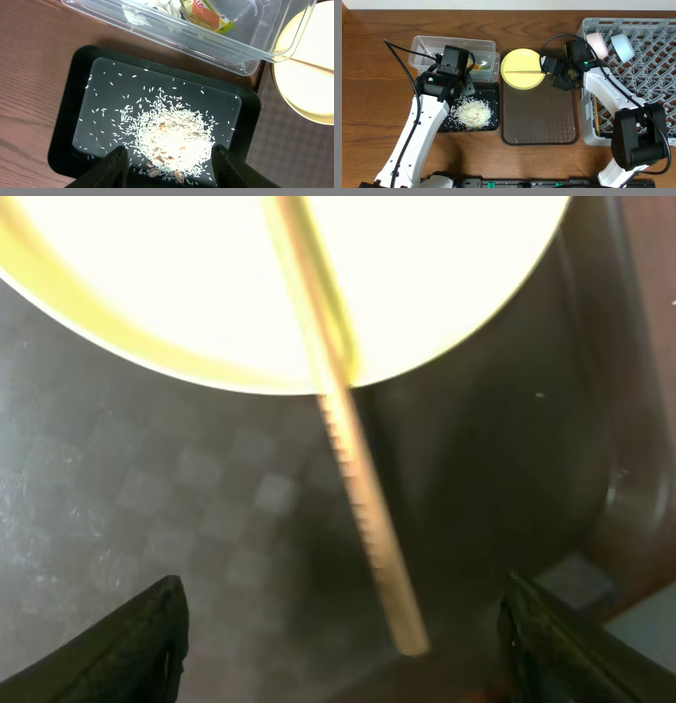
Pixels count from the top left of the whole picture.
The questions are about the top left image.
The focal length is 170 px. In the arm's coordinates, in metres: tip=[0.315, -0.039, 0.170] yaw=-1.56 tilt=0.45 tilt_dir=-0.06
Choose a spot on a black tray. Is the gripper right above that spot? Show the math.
Black tray: pixel (68, 130)
Where the gripper would land: (164, 114)
Offset right in the image ≈ -0.149 m
Offset up in the image ≈ -0.024 m
Image right, in the arm's axes = (cos(yaw), sin(yaw)) = (cos(-1.56), sin(-1.56)) = (0.011, -1.000)
Image up, in the arm's axes = (-sin(yaw), cos(yaw)) = (1.000, 0.011)
Move = offset right × image right + offset up × image up = -0.149 × (0.011, -1.000) + (-0.024) × (1.000, 0.011) = (-0.026, 0.149) m
Goal = tip + move = (0.315, -0.039) + (-0.026, 0.149) = (0.289, 0.110) m
Distance to move = √((-0.026)² + 0.149²) = 0.151 m
Lined up (within 0.02 m)? 0.151 ≥ 0.02, so no
